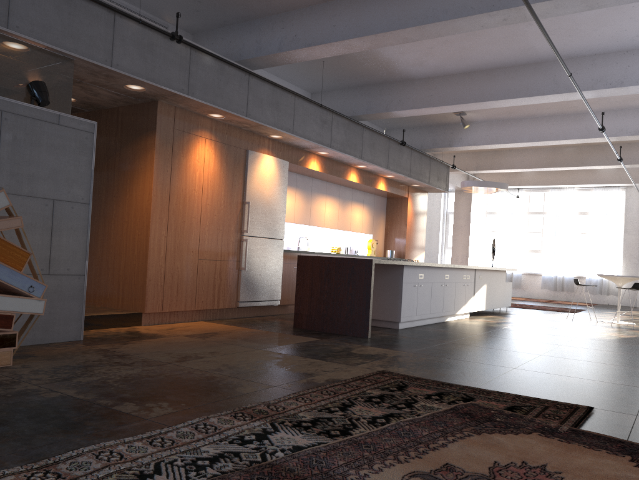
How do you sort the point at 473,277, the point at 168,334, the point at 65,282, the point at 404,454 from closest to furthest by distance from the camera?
the point at 404,454, the point at 65,282, the point at 168,334, the point at 473,277

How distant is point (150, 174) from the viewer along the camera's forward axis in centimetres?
666

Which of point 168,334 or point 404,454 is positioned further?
point 168,334

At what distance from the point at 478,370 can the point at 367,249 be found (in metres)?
7.58

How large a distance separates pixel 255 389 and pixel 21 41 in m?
3.77

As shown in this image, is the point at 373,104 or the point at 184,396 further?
the point at 373,104

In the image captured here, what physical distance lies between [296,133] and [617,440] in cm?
623

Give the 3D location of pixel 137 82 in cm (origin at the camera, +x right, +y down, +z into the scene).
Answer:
(-222, -183, 596)

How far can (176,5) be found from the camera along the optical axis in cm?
687

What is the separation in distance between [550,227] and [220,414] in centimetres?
1758

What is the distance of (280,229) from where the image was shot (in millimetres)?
8648

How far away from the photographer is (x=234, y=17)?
714 cm

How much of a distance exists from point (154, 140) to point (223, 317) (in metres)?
2.62

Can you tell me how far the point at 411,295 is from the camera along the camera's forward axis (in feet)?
26.2

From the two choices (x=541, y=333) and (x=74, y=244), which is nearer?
(x=74, y=244)

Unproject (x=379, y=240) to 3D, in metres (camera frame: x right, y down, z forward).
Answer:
(0.83, -0.26, 12.65)

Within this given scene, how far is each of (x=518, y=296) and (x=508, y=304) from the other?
24.1 feet

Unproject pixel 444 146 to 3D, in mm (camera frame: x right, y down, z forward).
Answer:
(2183, -2267, 11887)

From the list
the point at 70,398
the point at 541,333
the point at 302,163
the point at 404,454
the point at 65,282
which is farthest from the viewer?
the point at 302,163

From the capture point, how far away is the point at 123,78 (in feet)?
19.2

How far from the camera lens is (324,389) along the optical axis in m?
3.83

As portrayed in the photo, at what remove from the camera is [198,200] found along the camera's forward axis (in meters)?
7.25

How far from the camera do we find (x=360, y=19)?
6.29 meters
